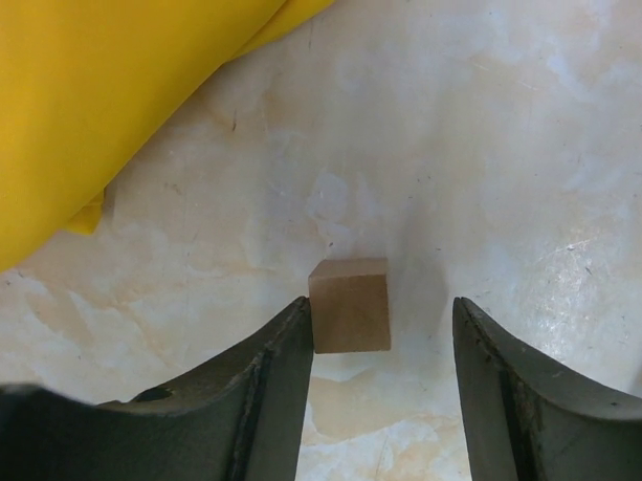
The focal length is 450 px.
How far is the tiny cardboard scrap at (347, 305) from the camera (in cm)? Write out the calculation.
Real span ≈ 2.3 cm
Edges: (312, 307), (388, 304)
Span in pixels = √((388 - 312)² + (307 - 304)²) = 76 px
Depth = focal length × real span / span in pixels = 450 × 2.3 / 76 = 13.6 cm
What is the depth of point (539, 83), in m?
0.15
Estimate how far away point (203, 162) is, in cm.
15.6
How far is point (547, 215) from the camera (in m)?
0.16
